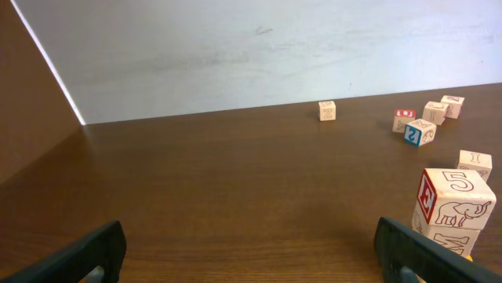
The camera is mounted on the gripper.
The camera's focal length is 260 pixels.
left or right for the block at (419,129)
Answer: Right
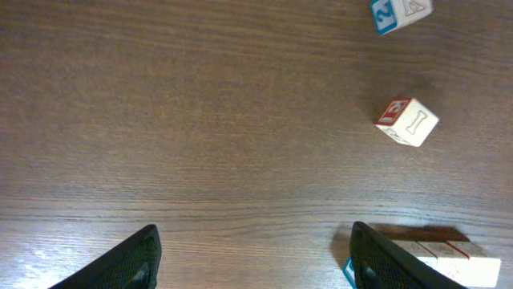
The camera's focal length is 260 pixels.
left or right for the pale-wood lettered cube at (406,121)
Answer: Right
